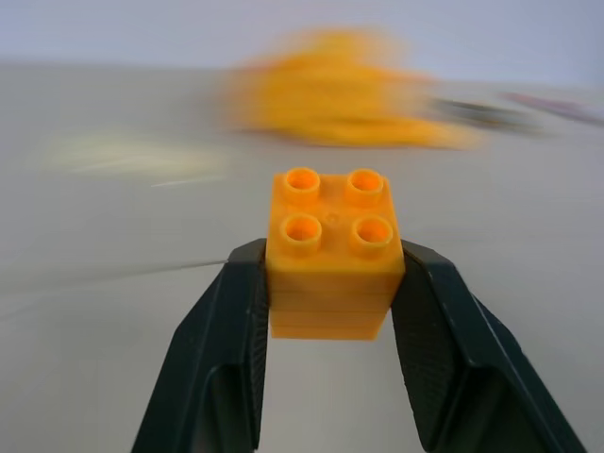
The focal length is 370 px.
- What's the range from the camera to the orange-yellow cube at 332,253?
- 3.3 inches
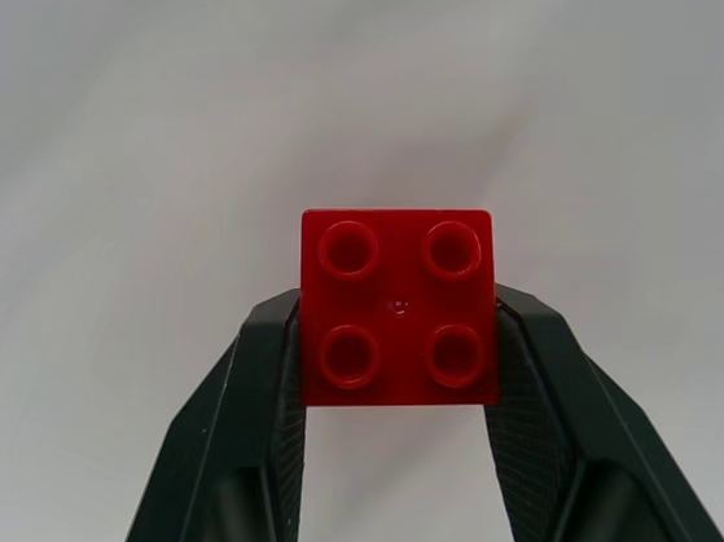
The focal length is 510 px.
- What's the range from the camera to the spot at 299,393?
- 3.1 inches
